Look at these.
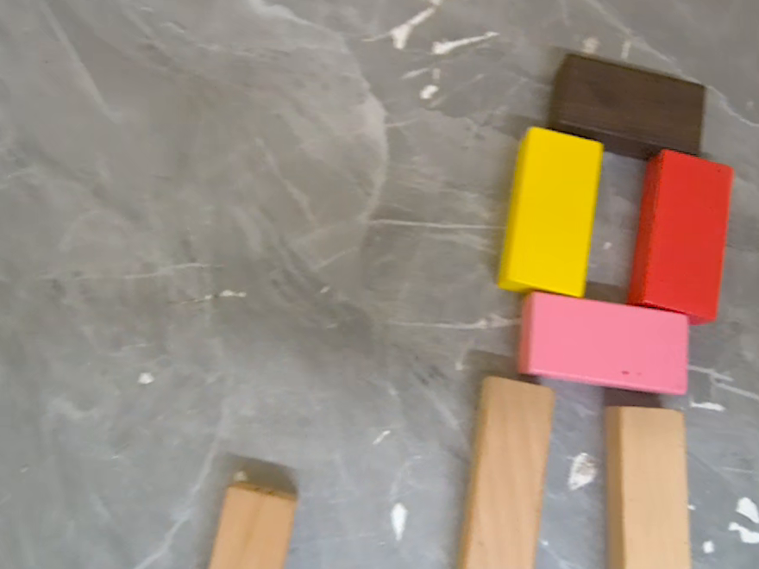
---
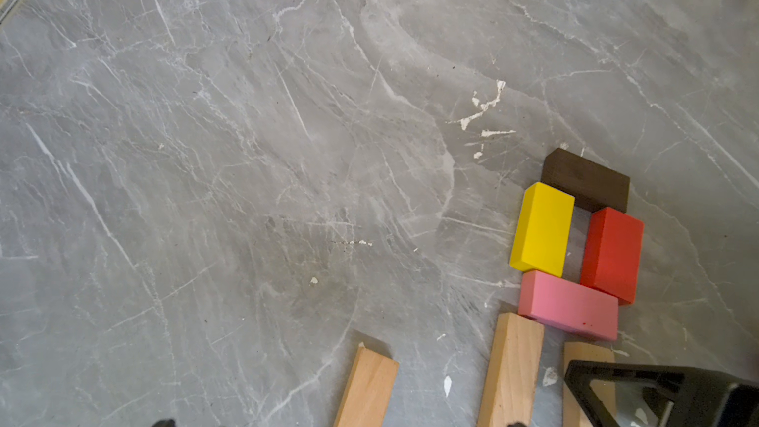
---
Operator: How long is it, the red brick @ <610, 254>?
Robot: I'd guess 0.060 meters.
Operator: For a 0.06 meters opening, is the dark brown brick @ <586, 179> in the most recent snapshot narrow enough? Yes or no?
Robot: yes
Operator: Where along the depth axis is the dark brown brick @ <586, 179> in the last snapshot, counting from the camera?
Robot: Estimated at 0.248 meters.
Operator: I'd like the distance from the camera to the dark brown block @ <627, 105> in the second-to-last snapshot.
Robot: It's roughly 0.236 meters from the lens.
